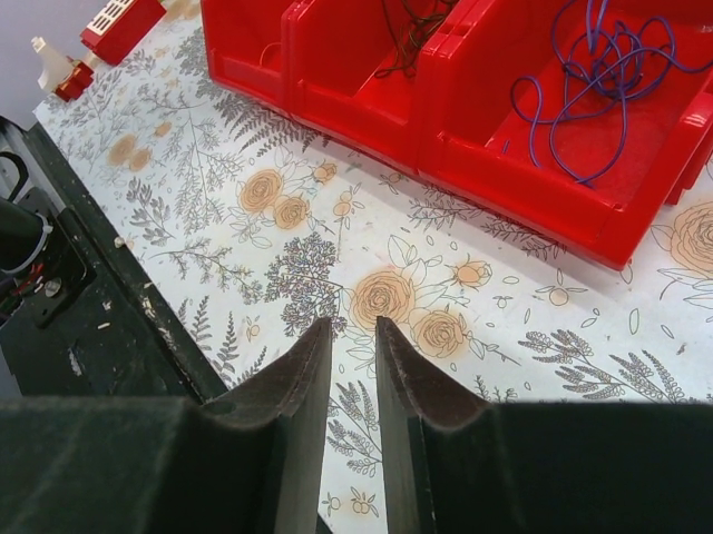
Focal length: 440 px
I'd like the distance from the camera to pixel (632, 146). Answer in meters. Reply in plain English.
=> From the viewpoint of this photo, pixel (632, 146) is 0.237 meters away.
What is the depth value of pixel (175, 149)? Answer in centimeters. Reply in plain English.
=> From where the picture was taken, pixel (175, 149) is about 41.7 centimeters away.
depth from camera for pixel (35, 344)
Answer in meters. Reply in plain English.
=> In camera coordinates, pixel (35, 344) has a depth of 0.385 meters.
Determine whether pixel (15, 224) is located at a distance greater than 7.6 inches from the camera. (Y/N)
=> Y
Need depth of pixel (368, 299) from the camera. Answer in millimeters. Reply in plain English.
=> From the lens, pixel (368, 299) is about 268 millimeters away.
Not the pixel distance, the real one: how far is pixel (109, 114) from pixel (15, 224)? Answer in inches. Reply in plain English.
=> Measured in 3D, the distance from pixel (109, 114) to pixel (15, 224) is 6.9 inches.
